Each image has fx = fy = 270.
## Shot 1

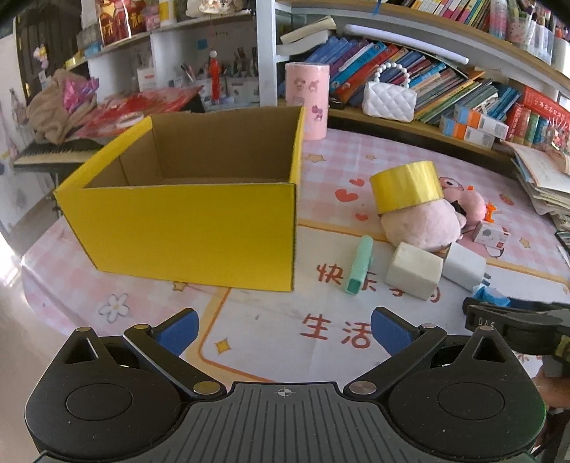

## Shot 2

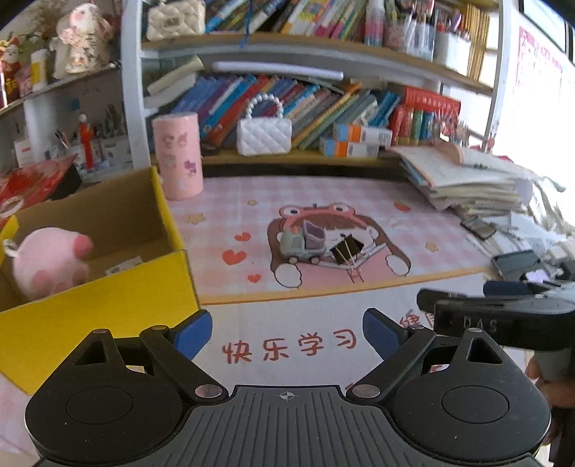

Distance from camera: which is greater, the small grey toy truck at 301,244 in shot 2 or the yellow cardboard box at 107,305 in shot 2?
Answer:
small grey toy truck
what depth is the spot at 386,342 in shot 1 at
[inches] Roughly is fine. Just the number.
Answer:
5
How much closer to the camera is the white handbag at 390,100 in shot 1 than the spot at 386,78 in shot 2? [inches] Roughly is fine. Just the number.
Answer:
7
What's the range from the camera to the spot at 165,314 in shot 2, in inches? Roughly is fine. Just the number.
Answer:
8
